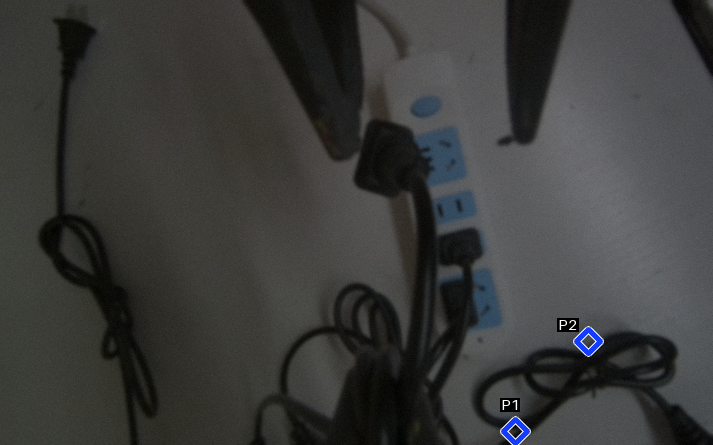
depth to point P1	24cm.
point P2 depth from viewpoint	23cm.
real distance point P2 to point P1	8cm.
